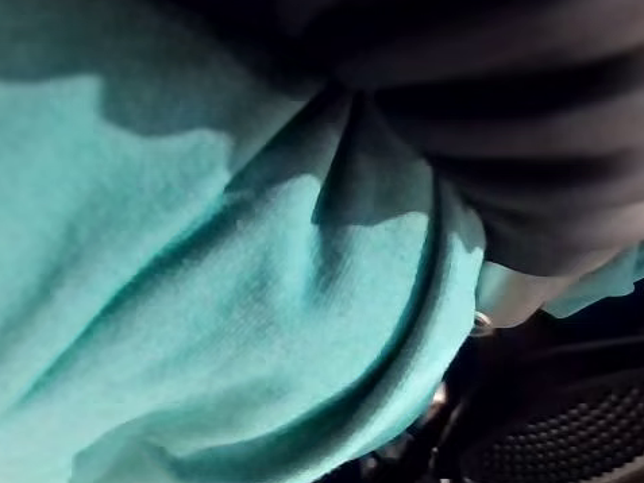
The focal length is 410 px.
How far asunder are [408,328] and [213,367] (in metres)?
0.038

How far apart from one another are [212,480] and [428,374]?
53 millimetres

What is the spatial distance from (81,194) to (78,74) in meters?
0.020

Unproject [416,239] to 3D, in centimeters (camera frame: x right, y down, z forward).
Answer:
(1.7, 0.0, 7.5)

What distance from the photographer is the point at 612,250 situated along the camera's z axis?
83mm

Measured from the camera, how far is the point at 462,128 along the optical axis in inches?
2.62

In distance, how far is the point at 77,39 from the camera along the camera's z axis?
68mm

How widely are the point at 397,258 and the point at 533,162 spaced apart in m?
0.027

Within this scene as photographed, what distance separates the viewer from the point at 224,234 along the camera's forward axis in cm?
6.7

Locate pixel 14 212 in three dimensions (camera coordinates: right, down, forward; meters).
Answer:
(-0.050, -0.005, 0.067)

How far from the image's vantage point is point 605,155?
2.56 inches

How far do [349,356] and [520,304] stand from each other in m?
0.062

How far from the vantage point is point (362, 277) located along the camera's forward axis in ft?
0.235

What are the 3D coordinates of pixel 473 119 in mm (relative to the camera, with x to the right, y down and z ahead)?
(23, -19, 65)

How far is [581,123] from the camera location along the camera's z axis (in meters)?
0.059

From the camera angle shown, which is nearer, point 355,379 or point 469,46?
point 469,46

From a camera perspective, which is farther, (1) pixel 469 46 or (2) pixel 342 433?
(2) pixel 342 433

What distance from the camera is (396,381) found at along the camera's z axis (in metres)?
0.080

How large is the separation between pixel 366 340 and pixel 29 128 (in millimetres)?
67

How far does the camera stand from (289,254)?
0.225 feet
